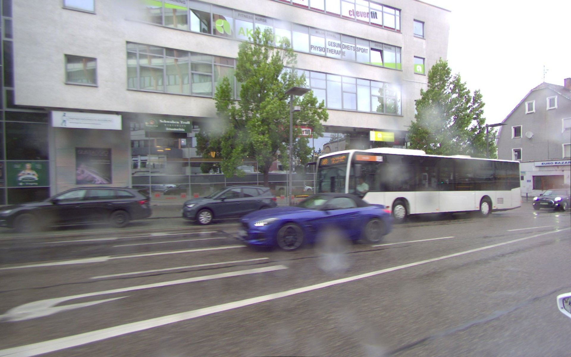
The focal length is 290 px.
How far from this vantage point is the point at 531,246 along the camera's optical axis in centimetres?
696

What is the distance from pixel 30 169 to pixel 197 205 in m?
13.7

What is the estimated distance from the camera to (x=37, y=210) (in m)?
9.81

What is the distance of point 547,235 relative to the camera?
28.3 feet

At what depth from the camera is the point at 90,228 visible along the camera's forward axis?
9.99 metres

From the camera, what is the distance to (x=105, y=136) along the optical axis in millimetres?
19555

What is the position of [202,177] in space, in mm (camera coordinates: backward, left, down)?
(-22226, 6490, -211)

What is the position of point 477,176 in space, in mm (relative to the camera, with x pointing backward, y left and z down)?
(-15147, -9840, -194)

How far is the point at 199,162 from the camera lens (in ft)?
88.2

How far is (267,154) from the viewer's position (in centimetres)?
1710

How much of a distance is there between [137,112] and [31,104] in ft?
17.8

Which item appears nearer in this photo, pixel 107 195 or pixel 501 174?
pixel 107 195

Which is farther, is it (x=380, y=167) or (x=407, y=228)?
(x=380, y=167)

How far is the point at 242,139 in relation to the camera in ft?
57.8

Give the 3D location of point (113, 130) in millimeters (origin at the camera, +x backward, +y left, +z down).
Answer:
(-19736, 11748, -3227)

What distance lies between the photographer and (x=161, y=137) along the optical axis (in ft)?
70.0

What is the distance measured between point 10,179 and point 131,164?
6432mm

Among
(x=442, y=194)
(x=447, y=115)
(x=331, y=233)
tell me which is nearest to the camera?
(x=331, y=233)

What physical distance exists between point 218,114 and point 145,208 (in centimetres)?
905

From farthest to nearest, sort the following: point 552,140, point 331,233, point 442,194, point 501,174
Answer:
1. point 552,140
2. point 501,174
3. point 442,194
4. point 331,233

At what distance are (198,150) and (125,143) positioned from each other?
712cm

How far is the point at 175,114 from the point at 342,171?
13900mm

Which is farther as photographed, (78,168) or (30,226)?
(78,168)
